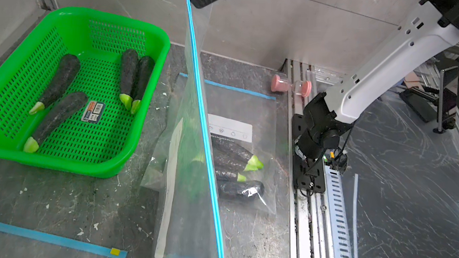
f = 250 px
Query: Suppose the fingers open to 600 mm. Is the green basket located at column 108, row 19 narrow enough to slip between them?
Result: yep
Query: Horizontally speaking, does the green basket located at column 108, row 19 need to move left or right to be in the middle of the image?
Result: right
